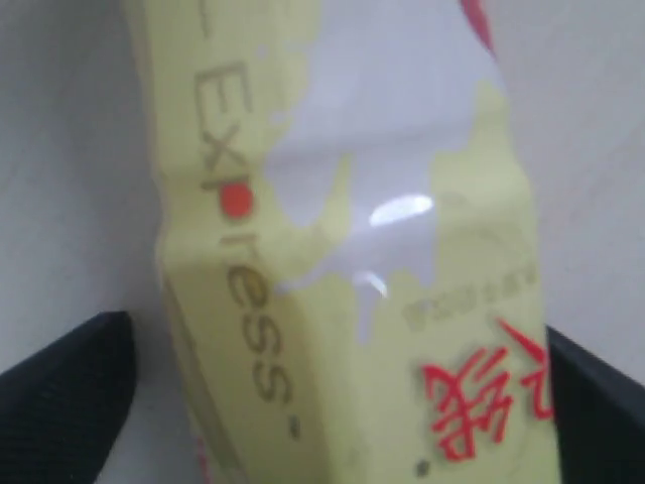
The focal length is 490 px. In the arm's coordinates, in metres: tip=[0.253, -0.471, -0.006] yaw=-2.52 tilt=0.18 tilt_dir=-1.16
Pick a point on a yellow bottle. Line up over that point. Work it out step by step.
Yellow bottle: pixel (343, 262)
Spot straight below the gripper: (326, 343)
Error right in the picture ≈ -0.002 m
Error up in the picture ≈ 0.037 m
Picture right, in the arm's axes = (cos(yaw), sin(yaw)) = (cos(-2.52), sin(-2.52)) = (-0.813, -0.582)
Picture up, in the arm's axes = (-sin(yaw), cos(yaw)) = (0.582, -0.813)
Move = error right × picture right + error up × picture up = -0.002 × (-0.813, -0.582) + 0.037 × (0.582, -0.813) = (0.023, -0.029) m
Target = tip + move = (0.253, -0.471) + (0.023, -0.029) = (0.276, -0.500) m
Length of the move = √(0.023² + (-0.029)²) = 0.037 m
Lined up already (within 0.02 m)? 0.037 ≥ 0.02, so no
